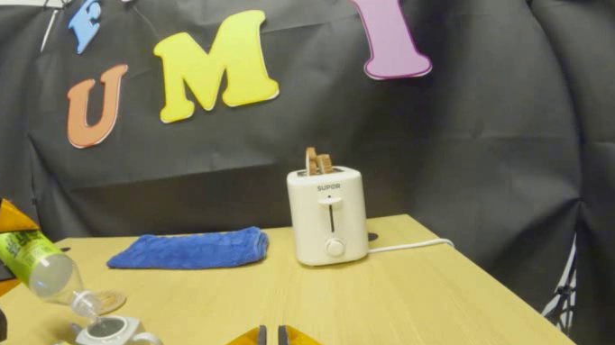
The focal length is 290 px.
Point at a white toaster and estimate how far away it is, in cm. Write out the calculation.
Position in the image: (328, 204)
Edge pixels: (292, 219), (364, 212)
Size in pixels = √((364 - 292)² + (219 - 212)²) = 72 px
True size ≈ 11.9 cm
Depth = focal length · true size / size in pixels = 290 · 11.9 / 72 = 47.9 cm
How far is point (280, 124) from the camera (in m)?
0.671
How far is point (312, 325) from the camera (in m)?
0.303
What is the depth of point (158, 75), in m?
0.746
